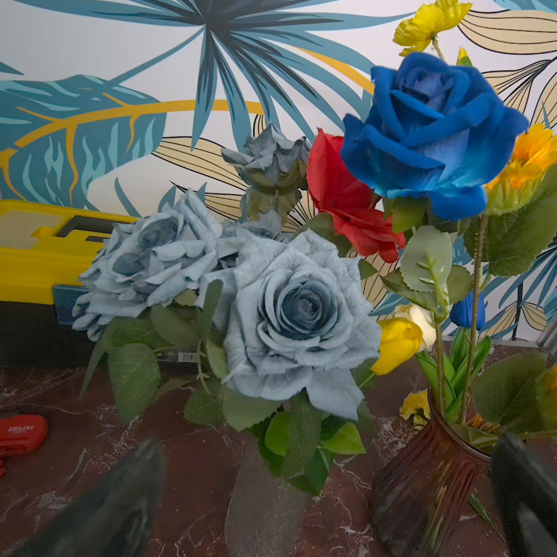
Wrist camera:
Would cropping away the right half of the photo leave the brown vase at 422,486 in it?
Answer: no
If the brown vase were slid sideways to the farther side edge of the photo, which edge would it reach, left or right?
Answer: left
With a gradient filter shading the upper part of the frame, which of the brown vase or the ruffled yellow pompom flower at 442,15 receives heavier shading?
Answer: the ruffled yellow pompom flower
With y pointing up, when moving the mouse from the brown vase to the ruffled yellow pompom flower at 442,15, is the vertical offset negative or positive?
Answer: positive
